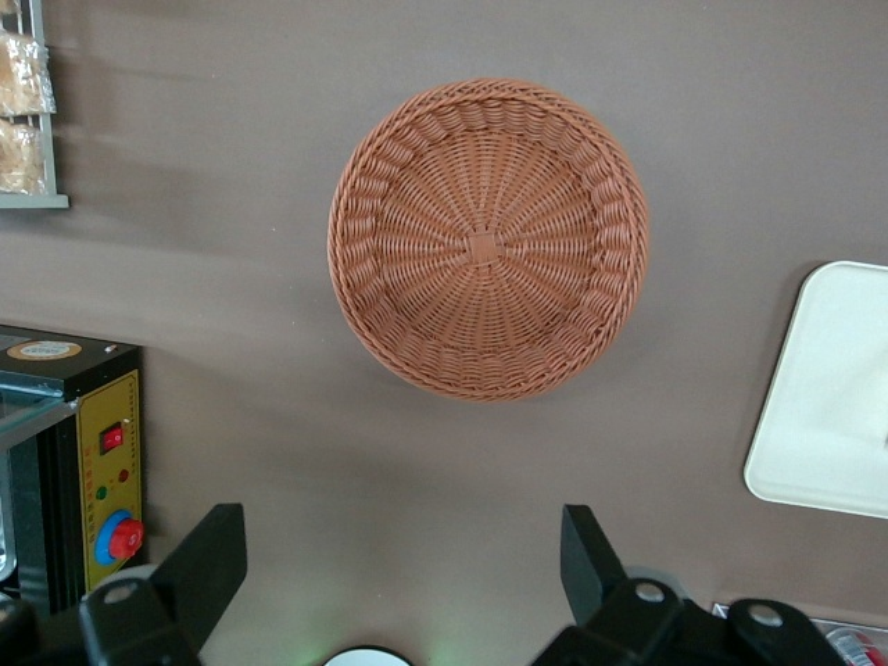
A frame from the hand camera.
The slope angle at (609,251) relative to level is 58 deg.
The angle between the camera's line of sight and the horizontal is 76 deg.
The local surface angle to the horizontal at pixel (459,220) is 3 deg.
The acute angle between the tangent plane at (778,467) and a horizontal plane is 0 deg.
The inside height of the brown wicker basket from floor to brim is 1.9 inches.
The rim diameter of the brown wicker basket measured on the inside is 10.8 inches.
